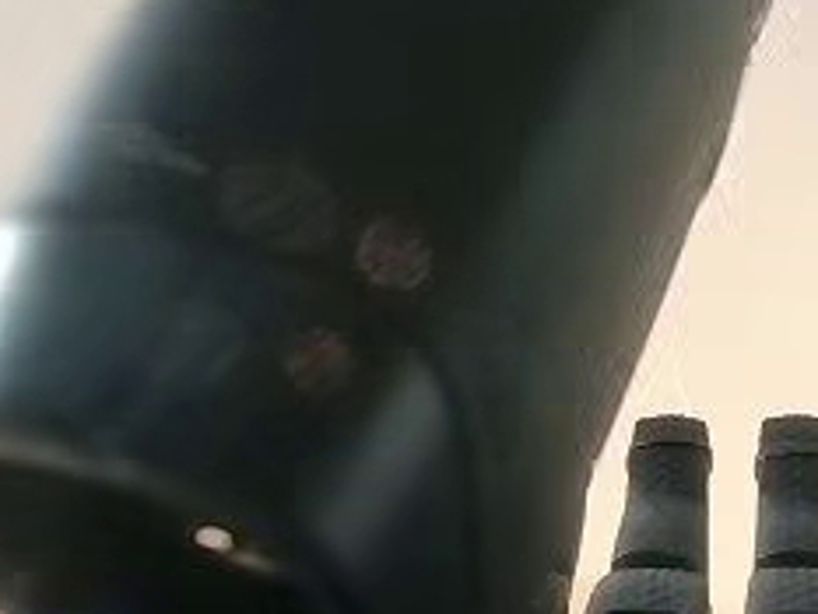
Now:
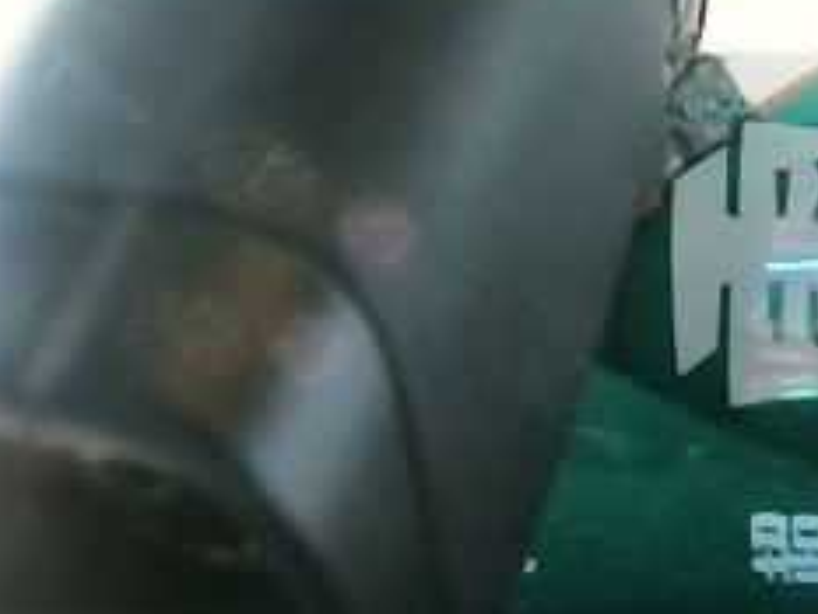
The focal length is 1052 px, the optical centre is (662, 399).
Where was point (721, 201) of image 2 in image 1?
out of view
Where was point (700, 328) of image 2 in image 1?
out of view
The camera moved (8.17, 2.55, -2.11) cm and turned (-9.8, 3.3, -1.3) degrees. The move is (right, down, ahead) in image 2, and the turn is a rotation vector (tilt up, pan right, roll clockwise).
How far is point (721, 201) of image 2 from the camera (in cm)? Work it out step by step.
Same point in image 1: out of view, so can't triangulate
Depth ≈ 7.4 cm
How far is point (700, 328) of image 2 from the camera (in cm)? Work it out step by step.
Same point in image 1: out of view, so can't triangulate
Depth ≈ 7.4 cm
